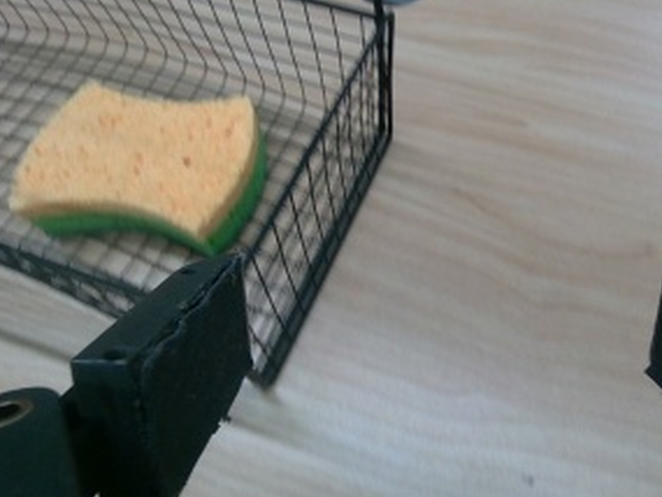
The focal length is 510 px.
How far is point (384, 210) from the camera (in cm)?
24.6
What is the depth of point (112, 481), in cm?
6.3
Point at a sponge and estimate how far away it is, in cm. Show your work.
Pixel: (140, 166)
Edges: (25, 150), (265, 180)
Size in pixels = √((265 - 25)² + (180 - 150)²) = 242 px
Real size ≈ 10.5 cm
Depth = focal length × real size / size in pixels = 510 × 10.5 / 242 = 22.1 cm
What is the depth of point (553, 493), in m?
0.185
